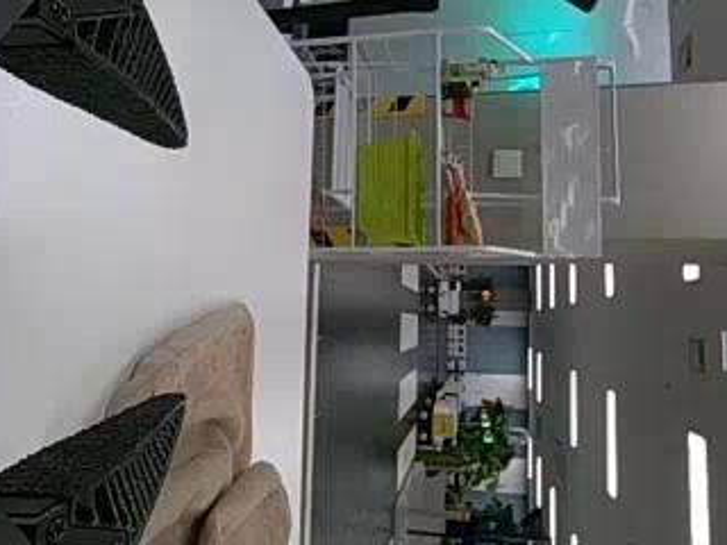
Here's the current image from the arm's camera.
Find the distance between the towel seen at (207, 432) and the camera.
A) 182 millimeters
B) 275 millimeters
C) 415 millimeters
C) 415 millimeters
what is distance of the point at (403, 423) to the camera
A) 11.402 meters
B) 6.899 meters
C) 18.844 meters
B) 6.899 meters
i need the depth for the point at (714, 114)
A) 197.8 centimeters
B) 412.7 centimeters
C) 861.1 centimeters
A) 197.8 centimeters
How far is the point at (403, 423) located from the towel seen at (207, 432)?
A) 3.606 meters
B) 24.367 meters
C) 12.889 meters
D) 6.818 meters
D) 6.818 meters
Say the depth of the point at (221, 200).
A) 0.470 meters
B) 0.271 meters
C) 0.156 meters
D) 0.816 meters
A) 0.470 meters
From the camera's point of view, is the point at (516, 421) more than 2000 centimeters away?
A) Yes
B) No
B) No
